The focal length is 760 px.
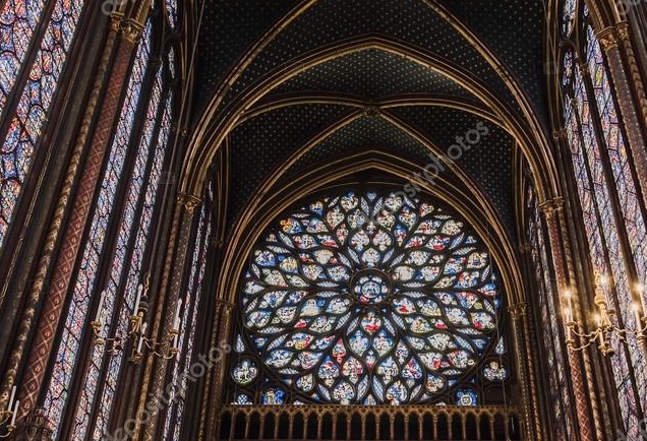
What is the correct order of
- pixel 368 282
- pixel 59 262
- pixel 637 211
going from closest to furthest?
pixel 59 262, pixel 637 211, pixel 368 282

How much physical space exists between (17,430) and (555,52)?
14914 mm

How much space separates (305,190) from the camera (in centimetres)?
2623

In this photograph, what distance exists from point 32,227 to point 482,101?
533 inches

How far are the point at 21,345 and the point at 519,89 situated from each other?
1406cm

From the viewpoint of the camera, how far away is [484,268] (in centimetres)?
2503

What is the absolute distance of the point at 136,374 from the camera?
50.2 feet

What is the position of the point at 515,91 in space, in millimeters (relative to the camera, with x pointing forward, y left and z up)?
(19483, -4979, 3340)

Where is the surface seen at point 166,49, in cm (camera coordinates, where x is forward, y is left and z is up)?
(1794, 363, 398)

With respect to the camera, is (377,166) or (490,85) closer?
(490,85)

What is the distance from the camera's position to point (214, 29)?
777 inches

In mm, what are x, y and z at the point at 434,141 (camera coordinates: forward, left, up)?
(24560, -3632, 2565)

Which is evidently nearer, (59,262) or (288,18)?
(59,262)

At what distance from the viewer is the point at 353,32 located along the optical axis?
69.4ft

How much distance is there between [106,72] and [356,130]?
13.0 metres

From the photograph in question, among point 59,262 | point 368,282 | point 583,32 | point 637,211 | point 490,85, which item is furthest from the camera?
point 368,282

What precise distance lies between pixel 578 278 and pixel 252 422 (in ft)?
35.0

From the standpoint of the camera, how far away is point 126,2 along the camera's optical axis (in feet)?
45.8

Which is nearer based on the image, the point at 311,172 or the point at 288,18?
the point at 288,18

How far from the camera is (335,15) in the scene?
2062 cm

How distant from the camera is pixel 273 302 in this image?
24.8 m

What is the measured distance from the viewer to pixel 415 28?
67.9 ft

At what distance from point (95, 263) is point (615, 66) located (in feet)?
32.0
